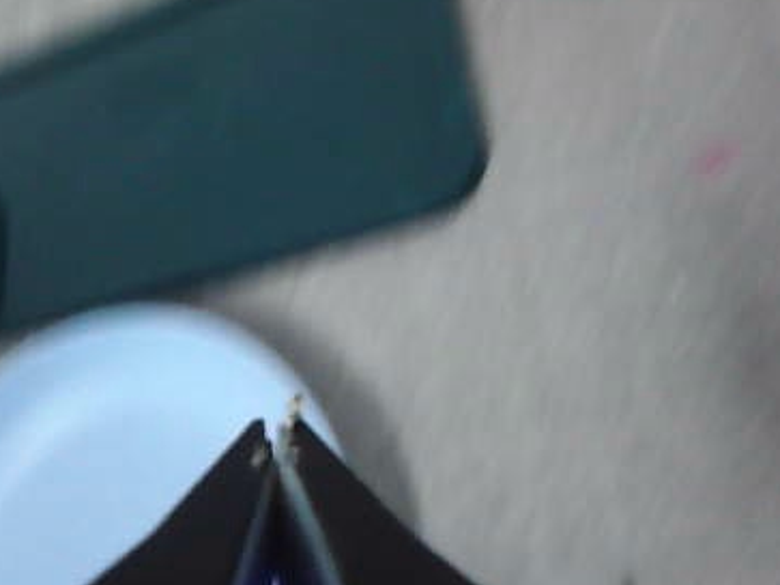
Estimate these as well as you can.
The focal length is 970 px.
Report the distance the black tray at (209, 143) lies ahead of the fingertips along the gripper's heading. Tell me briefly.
Still 11.0 inches.
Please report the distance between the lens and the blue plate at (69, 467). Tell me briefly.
14.5 inches or so.
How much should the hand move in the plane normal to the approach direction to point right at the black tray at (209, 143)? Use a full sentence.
Move the gripper 1.1 inches to the left and 1.1 inches down.
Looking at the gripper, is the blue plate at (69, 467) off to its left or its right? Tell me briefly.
From what I can see, left.
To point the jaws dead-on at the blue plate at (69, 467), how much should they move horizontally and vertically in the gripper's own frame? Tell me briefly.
It's 3.1 inches to the left and 5.3 inches down.
